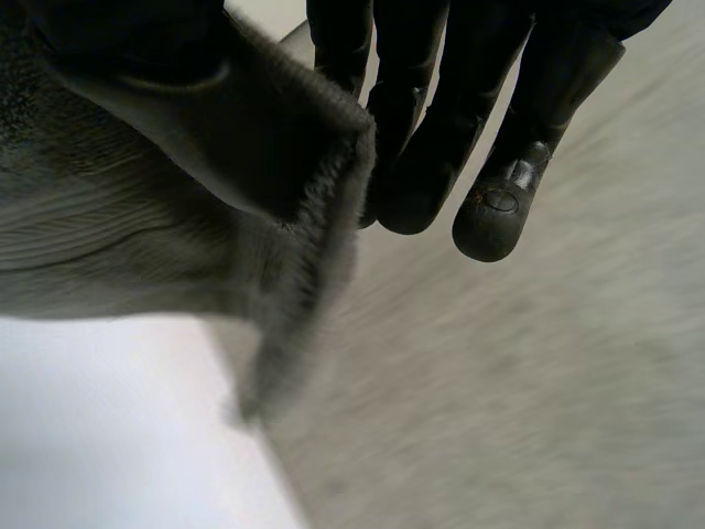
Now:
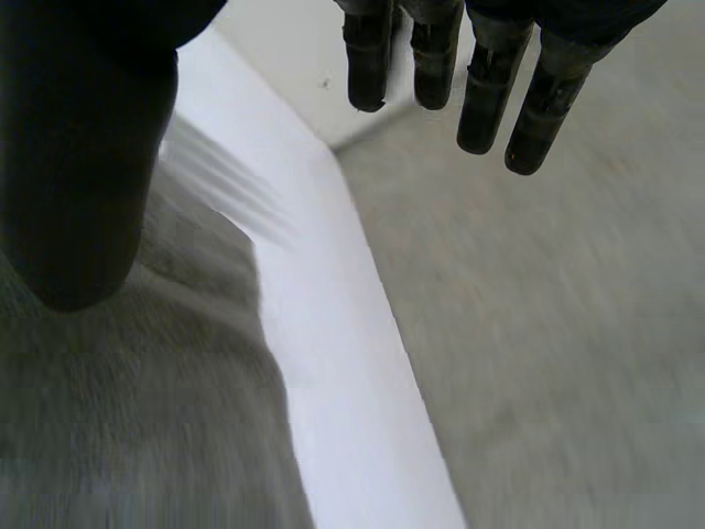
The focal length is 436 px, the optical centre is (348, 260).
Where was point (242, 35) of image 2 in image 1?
out of view
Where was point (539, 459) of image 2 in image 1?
[320, 398]
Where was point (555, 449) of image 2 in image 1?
[331, 386]
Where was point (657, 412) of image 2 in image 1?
[393, 338]
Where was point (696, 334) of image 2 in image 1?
[411, 273]
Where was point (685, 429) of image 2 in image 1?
[411, 345]
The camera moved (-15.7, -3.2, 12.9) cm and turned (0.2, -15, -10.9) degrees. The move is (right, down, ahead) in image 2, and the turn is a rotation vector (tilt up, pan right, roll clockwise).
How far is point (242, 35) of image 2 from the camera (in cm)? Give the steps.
Same point in image 1: out of view, so can't triangulate
Depth by eye ≈ 64.6 cm
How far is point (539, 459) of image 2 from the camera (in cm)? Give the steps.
Same point in image 1: (320, 398)
Lens distortion: small
Without the rotation = (320, 398) rotated by (-0.2, 15, 10.9) degrees = (408, 404)
Parallax in x = 408 - 539 = -131 px
Pixels from centre = 408 - 348 = 60 px
Depth = (focal length · move right - pixels from centre · move ahead) / parallax = (436 · (-15.7) - 60 · 12.9) / (-131) = (-6845.2 - 774) / (-131) = -7619.2 / (-131) = 58.2 cm
